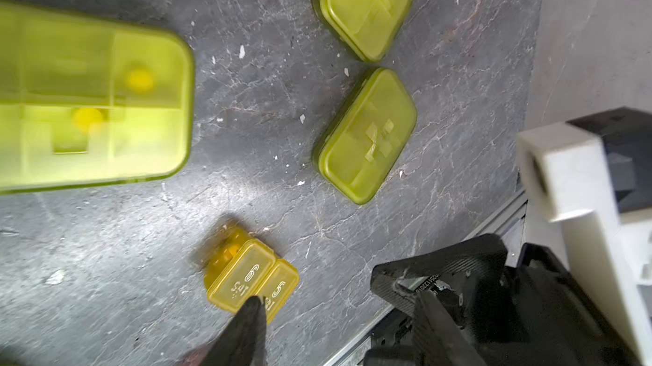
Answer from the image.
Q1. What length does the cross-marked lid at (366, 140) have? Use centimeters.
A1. approx. 9.5 centimeters

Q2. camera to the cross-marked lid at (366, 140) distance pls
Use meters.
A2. approx. 0.245 meters

